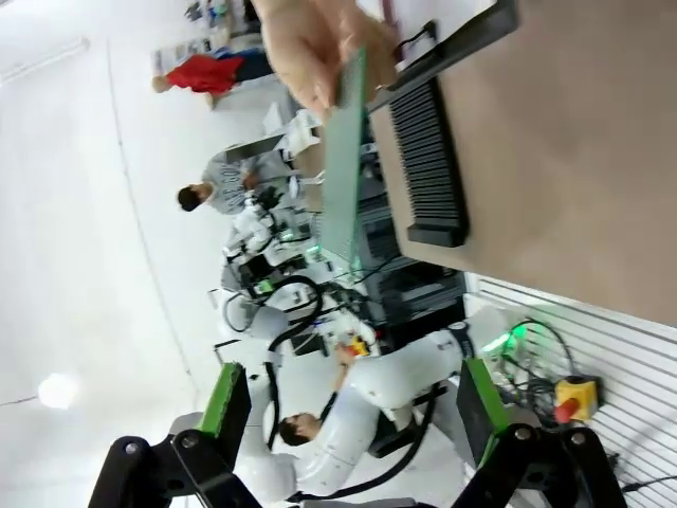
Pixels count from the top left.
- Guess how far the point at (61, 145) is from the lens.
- Maybe 353.3 centimetres.
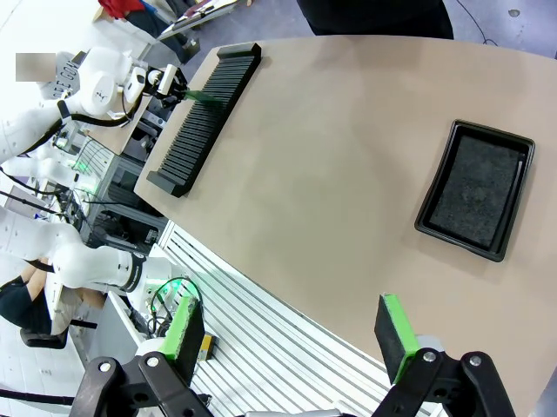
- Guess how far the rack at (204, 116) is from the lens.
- Maybe 85.1 centimetres.
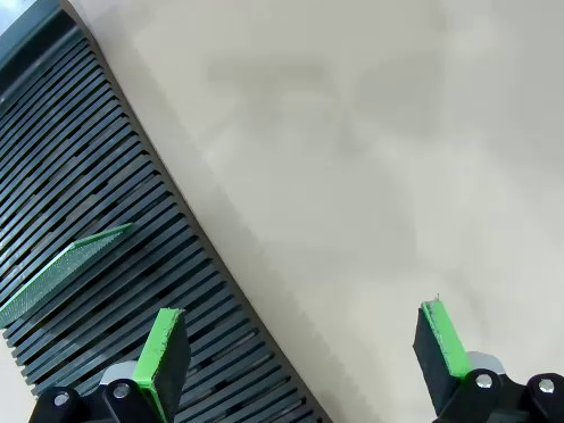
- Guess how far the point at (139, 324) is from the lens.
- Maybe 23.9 centimetres.
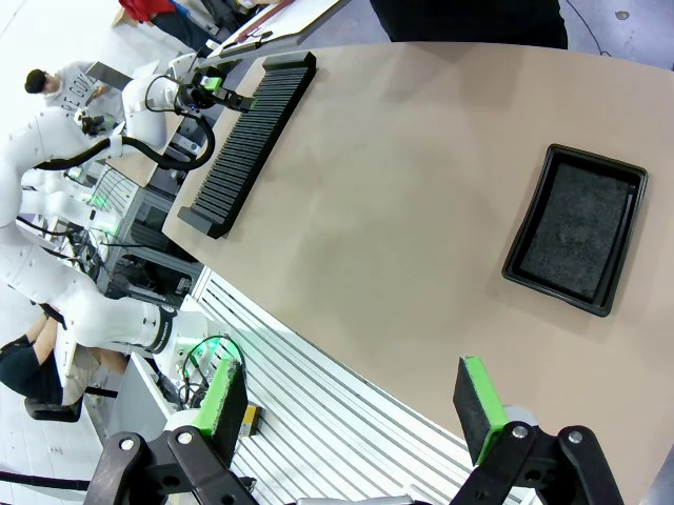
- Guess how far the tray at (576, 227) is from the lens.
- Maybe 39.4 centimetres.
